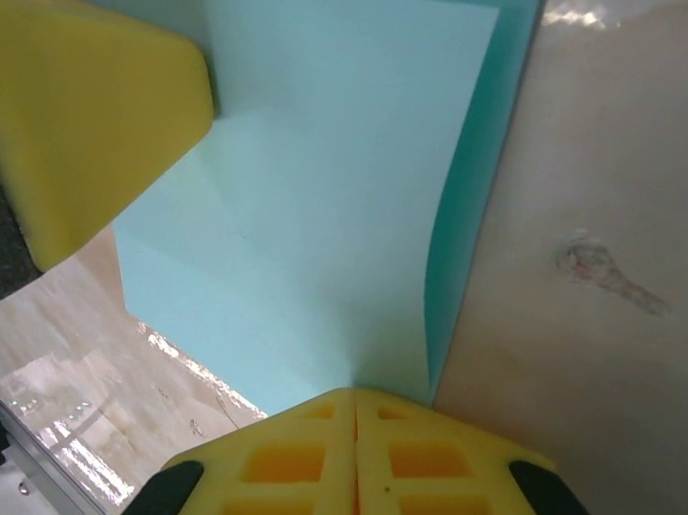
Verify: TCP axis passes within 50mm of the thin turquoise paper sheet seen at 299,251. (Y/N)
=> Y
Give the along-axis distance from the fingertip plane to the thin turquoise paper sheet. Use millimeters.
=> 9
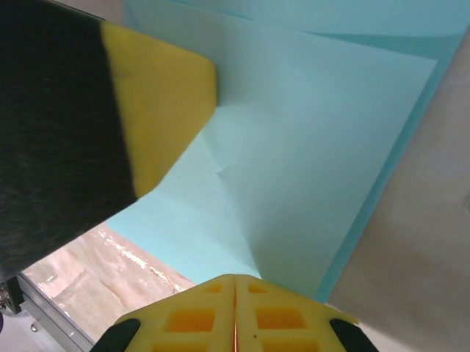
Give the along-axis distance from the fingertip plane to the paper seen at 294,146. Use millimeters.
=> 9
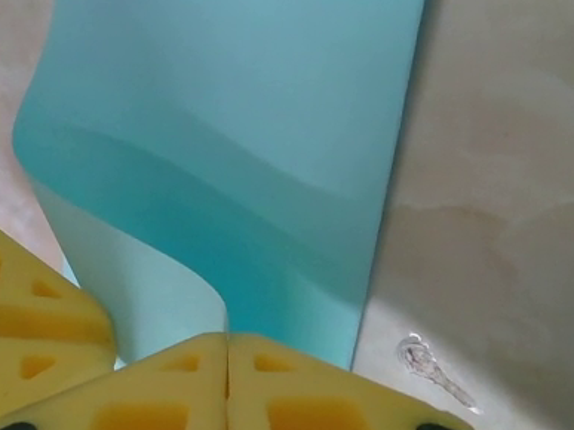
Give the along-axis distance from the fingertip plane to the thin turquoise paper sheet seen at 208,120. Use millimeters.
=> 39
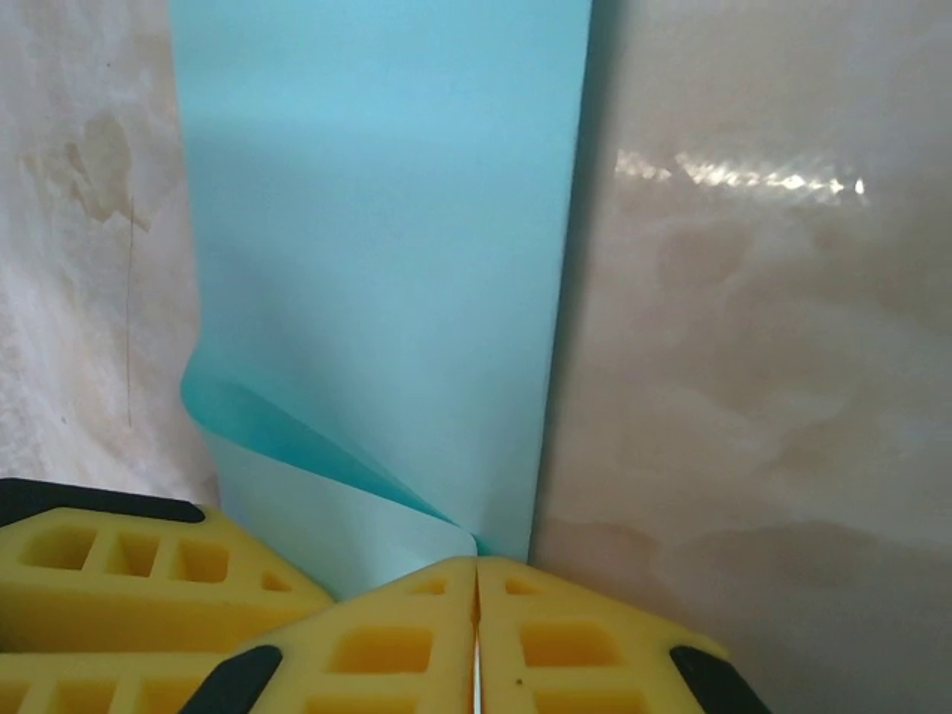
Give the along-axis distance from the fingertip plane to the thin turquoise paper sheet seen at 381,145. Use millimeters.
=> 24
